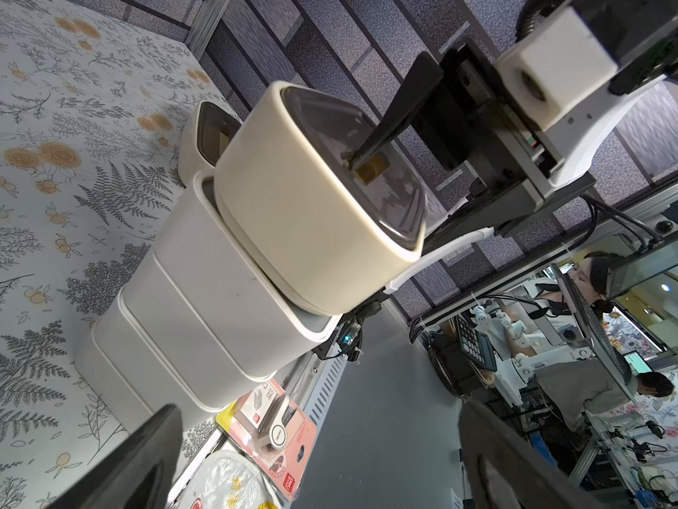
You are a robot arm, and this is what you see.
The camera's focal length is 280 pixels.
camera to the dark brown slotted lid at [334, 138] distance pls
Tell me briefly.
Around 14.7 cm.
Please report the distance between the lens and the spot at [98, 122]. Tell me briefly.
About 40.8 cm.
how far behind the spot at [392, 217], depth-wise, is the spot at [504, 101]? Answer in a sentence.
It's 4.2 cm deeper.
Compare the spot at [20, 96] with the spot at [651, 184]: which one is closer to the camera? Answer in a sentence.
The spot at [20, 96] is nearer the lens.
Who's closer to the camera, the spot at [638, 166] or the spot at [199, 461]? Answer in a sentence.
I'd say the spot at [199, 461].
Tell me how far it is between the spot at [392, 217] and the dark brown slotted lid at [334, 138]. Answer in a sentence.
The distance is about 4.8 cm.
